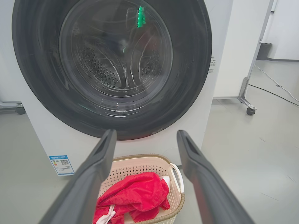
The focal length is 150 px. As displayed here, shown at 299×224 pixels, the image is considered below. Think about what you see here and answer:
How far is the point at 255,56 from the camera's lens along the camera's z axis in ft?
3.336

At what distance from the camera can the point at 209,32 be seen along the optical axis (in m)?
0.358

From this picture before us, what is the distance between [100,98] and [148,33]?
8.99 inches

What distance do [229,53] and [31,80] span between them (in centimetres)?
106.5

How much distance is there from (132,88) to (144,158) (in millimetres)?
246

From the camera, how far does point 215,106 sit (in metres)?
1.206

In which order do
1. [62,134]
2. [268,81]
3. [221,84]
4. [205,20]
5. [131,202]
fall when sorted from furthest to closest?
1. [268,81]
2. [221,84]
3. [62,134]
4. [131,202]
5. [205,20]

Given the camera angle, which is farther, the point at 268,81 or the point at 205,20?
the point at 268,81

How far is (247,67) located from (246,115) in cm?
33.5

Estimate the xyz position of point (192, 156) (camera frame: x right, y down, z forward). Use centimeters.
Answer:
(2.2, 2.3, 7.7)

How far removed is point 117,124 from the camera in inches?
18.20

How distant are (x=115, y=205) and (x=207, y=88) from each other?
455 mm

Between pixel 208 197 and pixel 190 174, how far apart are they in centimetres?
1.9

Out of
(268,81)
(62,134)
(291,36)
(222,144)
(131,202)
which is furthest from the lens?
(291,36)

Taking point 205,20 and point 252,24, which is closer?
point 205,20

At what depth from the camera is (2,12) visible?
0.341 m

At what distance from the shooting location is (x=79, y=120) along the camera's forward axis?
444 mm

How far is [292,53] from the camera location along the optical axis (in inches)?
105.26

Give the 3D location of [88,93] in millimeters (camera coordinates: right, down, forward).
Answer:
(-182, -56, 459)

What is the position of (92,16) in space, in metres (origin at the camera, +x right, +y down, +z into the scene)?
(-0.140, -0.236, 0.383)

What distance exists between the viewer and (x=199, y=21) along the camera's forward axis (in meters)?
0.349

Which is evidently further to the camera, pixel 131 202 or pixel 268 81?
pixel 268 81

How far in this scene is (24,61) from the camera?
36.5 cm
